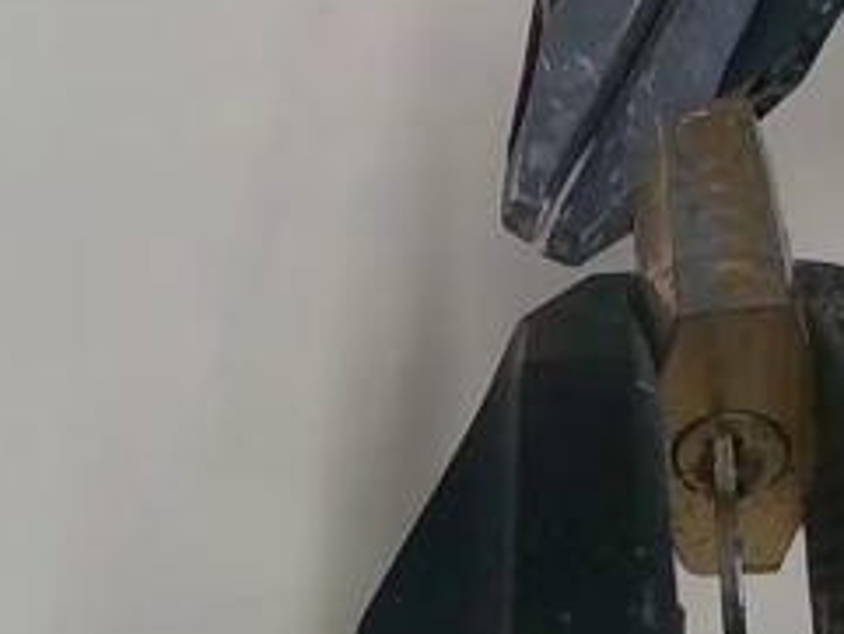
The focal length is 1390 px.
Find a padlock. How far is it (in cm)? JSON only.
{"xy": [719, 331], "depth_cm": 9.0}
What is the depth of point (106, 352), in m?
0.280
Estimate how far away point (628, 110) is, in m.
0.130
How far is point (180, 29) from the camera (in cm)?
37.3
